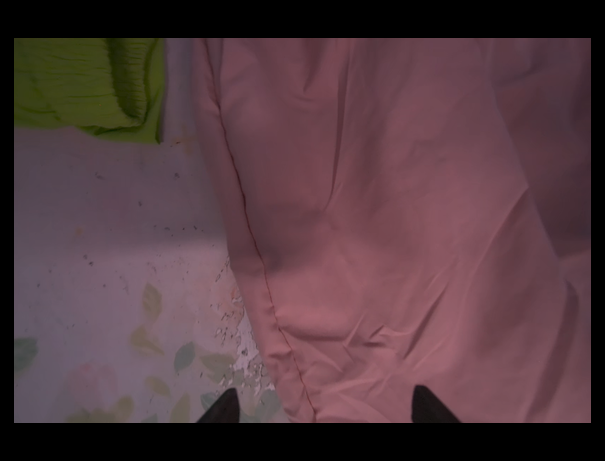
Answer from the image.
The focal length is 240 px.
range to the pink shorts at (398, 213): 17.0 centimetres
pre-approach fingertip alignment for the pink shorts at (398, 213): right by 5.5 centimetres, then up by 3.9 centimetres
